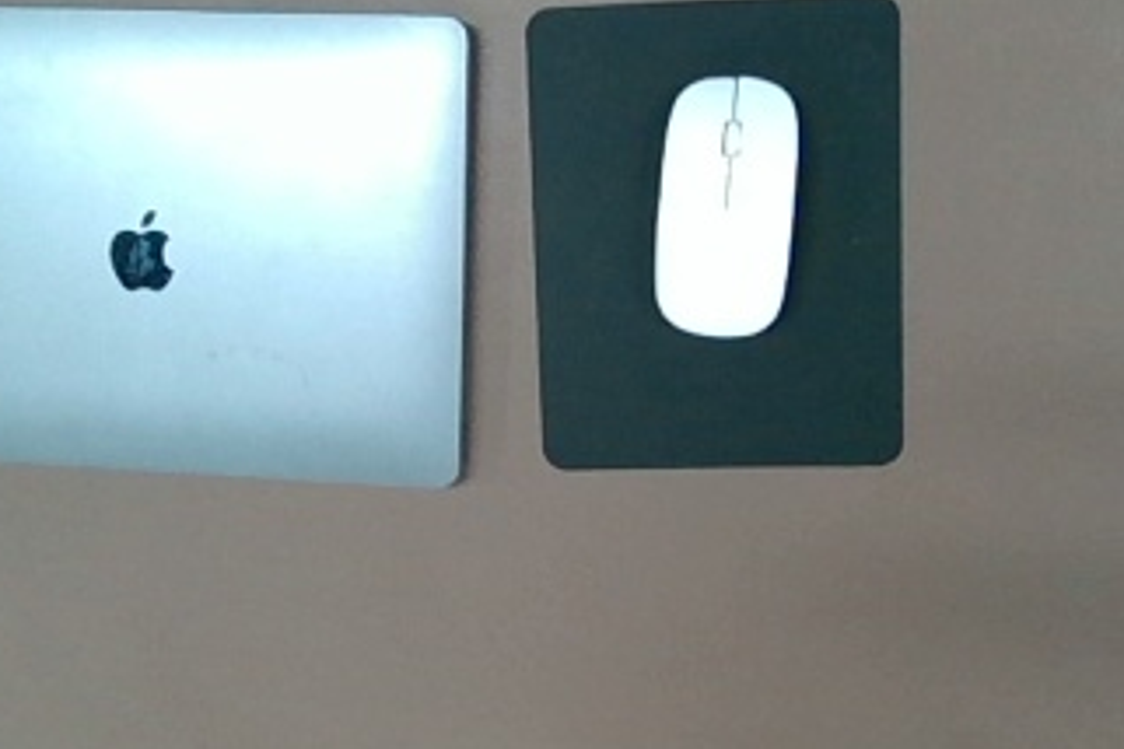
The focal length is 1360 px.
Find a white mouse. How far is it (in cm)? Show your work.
Pixel: (733, 127)
Endpoints: (715, 338), (737, 80)
Apparent span = √((737 − 715)² + (338 − 80)²) = 259 px
Real span ≈ 11.3 cm
Depth = focal length × real span / apparent span = 1360 × 11.3 / 259 = 59.3 cm
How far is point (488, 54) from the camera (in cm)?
60.6
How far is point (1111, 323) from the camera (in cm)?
60.1
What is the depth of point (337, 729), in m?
0.656
